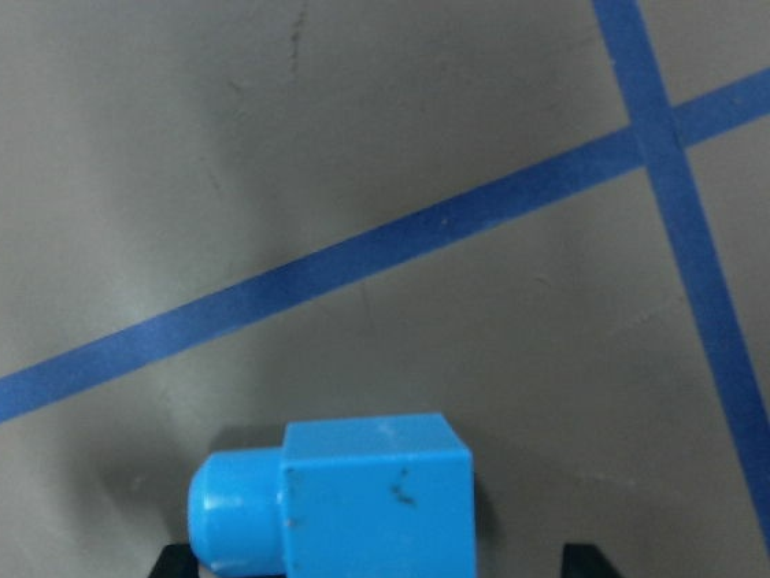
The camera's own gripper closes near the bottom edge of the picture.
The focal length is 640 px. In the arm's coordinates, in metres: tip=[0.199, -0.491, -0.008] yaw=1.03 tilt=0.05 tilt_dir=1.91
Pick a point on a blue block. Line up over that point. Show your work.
Blue block: at (363, 503)
Going straight down, the gripper lands at: (384, 559)
Error right in the image ≈ -0.007 m
Error up in the image ≈ 0.026 m
Image right, in the arm's axes = (cos(yaw), sin(yaw)) = (cos(1.03), sin(1.03)) = (0.515, 0.857)
Image up, in the arm's axes = (-sin(yaw), cos(yaw)) = (-0.857, 0.515)
Move = error right · image right + error up · image up = -0.007 · (0.515, 0.857) + 0.026 · (-0.857, 0.515) = (-0.026, 0.007) m
Target = tip + move = (0.199, -0.491) + (-0.026, 0.007) = (0.173, -0.484) m
Length of the move = √((-0.026)² + 0.007²) = 0.027 m
Lined up before the move (within 0.02 m)? 0.027 ≥ 0.02, so no
